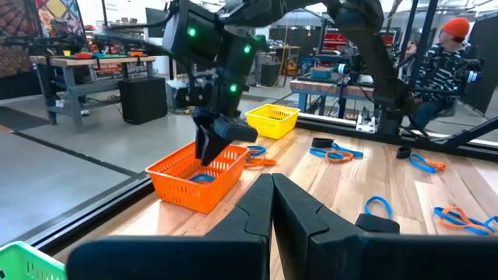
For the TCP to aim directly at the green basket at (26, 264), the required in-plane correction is 212 millimeters left and 126 millimeters down.
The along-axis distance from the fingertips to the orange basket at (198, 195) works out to 209 millimeters.
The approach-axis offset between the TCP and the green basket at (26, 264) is 77 millimeters.
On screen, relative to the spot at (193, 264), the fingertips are higher.
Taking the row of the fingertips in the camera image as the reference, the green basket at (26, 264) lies below it.
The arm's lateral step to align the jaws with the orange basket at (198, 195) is 84 millimeters left.
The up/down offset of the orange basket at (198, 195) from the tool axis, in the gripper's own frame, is 135 millimeters down.
